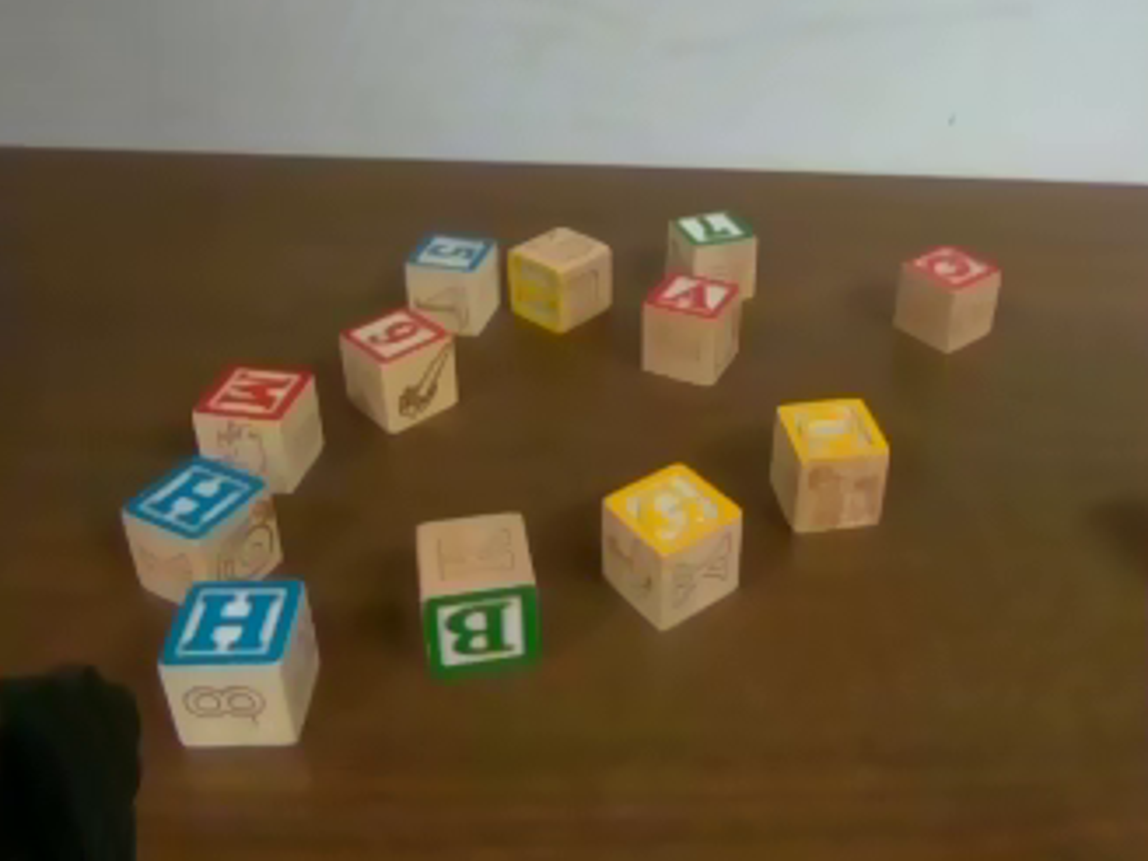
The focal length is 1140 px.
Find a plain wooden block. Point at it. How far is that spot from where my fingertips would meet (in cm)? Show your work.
Where the fingertips would meet: at (686, 719), depth ≈ 9.5 cm
Plain wooden block: at (397, 351), depth ≈ 40.2 cm
Forward = object depth − fingertip depth = 40.2 − 9.5 = 30.7 cm
Right of the fingertips ≈ -10.5 cm
Down from the fingertips ≈ -2.1 cm
Total distance = √(forward² + right² + down²) = √(30.7² + (-10.5)² + (-2.1)²) = 32.5 cm
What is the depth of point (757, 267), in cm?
53.3
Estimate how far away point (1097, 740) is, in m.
0.30
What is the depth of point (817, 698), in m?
0.31
